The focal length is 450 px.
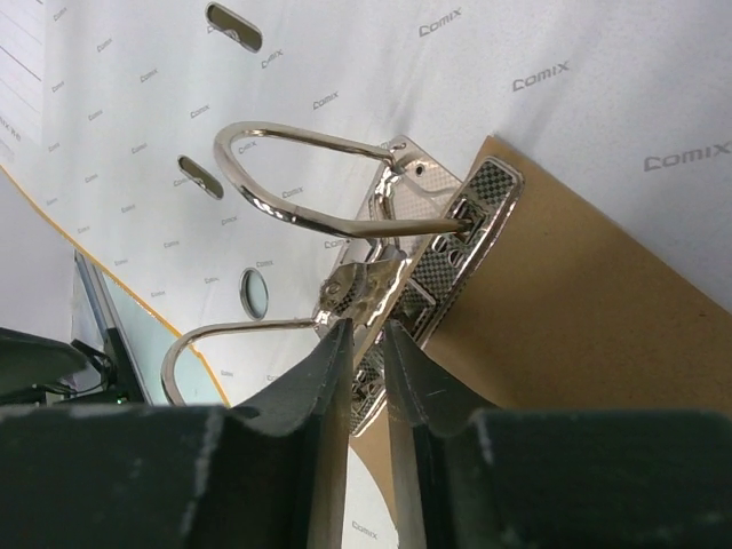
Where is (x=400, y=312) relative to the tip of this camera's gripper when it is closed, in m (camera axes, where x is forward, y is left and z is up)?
(0.000, -0.011, 0.005)

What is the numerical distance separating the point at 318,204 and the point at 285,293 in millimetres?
51

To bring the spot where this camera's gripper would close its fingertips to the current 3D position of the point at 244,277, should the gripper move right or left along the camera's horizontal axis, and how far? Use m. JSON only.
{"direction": "left", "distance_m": 0.068}

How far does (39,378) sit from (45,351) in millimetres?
13

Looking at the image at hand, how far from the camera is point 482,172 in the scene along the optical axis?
0.409ft

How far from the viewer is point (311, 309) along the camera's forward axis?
20.1 cm

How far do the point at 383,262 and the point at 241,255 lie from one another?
0.119 m

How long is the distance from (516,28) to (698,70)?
45 mm

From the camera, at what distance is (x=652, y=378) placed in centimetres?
9.9

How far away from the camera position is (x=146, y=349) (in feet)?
1.314

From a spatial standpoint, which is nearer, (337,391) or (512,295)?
(337,391)

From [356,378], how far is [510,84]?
11.0 cm

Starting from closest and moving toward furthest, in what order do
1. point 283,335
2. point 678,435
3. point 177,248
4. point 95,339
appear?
point 678,435 → point 283,335 → point 177,248 → point 95,339

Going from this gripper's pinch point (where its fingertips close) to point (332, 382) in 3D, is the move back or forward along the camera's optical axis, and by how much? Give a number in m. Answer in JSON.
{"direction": "back", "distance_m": 0.058}

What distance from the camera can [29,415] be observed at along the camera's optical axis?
3.4 cm

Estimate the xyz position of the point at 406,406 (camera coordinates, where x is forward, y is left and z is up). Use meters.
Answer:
(0.078, -0.006, -0.023)

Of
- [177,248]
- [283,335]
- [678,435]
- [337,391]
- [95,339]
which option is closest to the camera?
[678,435]

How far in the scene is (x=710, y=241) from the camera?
89 millimetres

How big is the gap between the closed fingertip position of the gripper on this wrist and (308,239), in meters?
0.064

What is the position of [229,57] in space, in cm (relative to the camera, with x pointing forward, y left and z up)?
(23.2, 7.4, 11.5)

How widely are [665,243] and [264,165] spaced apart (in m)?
0.175

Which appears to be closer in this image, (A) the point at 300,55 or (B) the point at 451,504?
(B) the point at 451,504

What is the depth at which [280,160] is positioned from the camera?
20.7cm

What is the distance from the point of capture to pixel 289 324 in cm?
20.5

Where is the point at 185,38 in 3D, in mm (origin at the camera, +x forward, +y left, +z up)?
(263, 110, 143)

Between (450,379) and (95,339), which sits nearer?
(450,379)

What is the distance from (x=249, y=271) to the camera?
0.790 feet
